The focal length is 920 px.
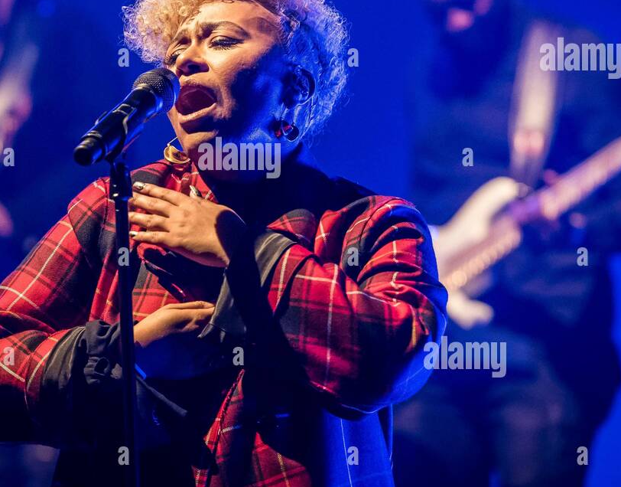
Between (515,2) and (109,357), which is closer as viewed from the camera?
(109,357)

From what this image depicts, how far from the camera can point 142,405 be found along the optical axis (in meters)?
1.84

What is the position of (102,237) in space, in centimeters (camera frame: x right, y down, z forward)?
(-46, -1, 201)

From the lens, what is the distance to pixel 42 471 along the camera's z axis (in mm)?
2861

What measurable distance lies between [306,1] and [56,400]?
1.10m

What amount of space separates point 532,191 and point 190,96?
1.33 m

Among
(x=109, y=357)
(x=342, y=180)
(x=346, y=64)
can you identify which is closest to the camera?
(x=109, y=357)

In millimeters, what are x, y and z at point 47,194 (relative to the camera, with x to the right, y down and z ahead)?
(-802, -149, 2749)

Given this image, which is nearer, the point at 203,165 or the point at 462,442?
the point at 203,165

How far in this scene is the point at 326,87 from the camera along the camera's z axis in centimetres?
230

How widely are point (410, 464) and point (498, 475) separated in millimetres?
269

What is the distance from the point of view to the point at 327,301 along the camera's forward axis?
1805 millimetres

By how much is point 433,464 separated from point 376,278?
1.20 m

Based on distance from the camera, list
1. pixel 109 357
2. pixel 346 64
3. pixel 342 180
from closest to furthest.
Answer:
1. pixel 109 357
2. pixel 342 180
3. pixel 346 64

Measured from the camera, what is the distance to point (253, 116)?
2048mm

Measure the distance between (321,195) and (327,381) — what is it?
45 cm

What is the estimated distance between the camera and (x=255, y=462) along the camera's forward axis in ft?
6.25

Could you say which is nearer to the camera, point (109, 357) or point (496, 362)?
point (109, 357)

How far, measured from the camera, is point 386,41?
110 inches

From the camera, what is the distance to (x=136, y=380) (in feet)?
5.99

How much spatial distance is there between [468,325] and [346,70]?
34.3 inches

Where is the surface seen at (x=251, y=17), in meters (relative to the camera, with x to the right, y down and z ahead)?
(-0.14, -0.52, 2.08)

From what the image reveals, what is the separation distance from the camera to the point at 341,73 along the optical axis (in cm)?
236
